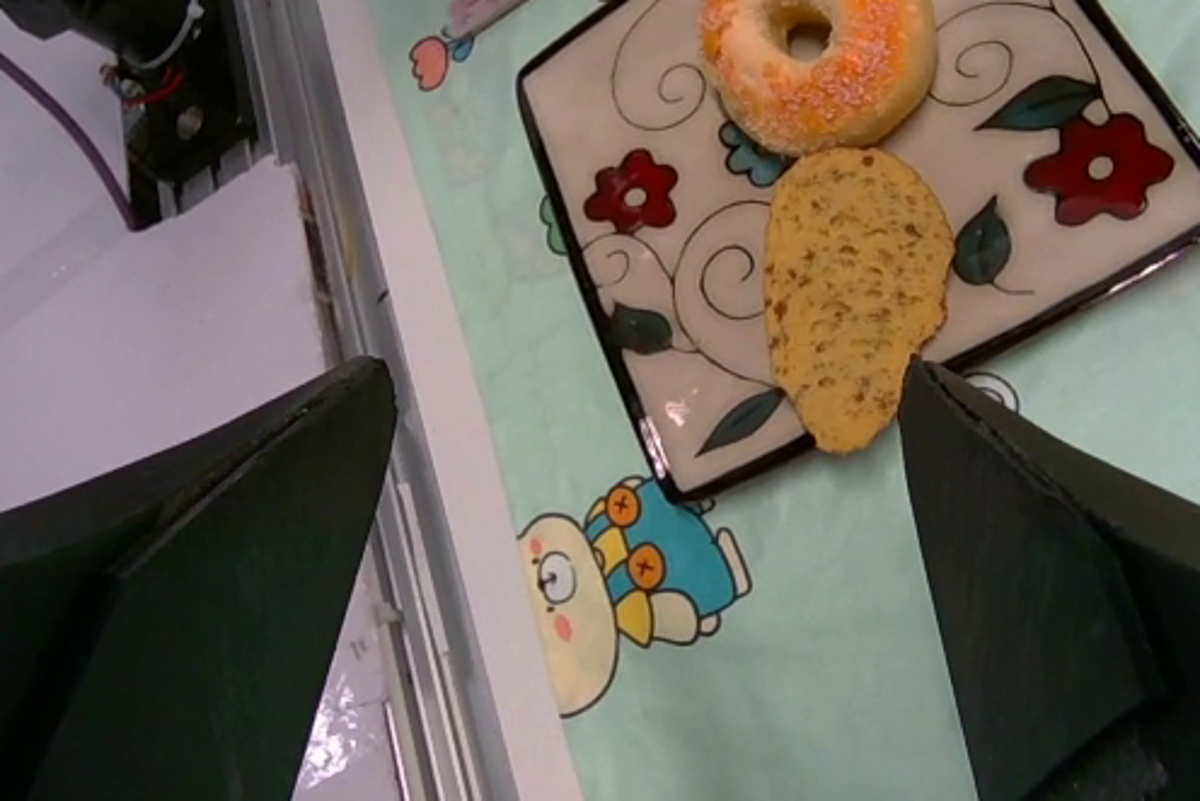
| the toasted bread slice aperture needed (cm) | 5.8 |
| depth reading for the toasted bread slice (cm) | 31.3 |
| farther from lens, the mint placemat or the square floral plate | square floral plate |
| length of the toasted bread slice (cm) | 10.1 |
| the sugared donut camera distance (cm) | 35.1 |
